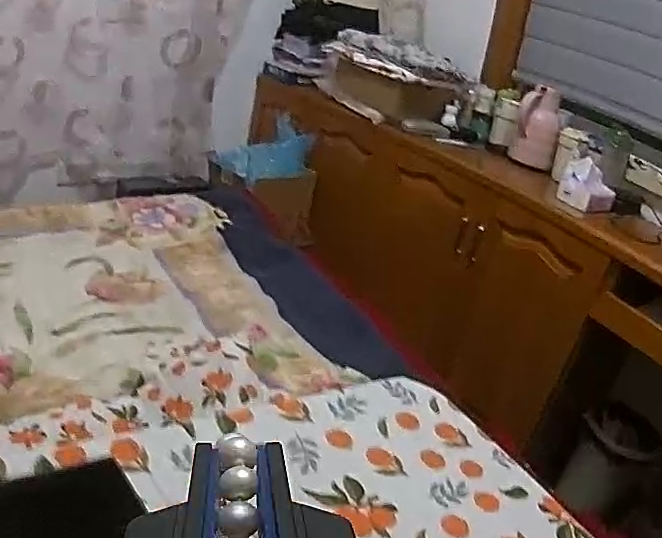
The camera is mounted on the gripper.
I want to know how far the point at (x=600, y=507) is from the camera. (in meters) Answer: The depth is 1.549 meters.
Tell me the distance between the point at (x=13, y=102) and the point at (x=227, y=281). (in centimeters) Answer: Just about 118.4 centimeters.
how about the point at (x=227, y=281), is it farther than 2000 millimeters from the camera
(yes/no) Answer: No.
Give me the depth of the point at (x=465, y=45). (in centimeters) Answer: That's 206.2 centimeters.
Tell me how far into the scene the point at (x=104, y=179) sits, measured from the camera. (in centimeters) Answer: I'd estimate 212.5 centimeters.
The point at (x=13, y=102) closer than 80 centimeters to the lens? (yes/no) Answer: No.
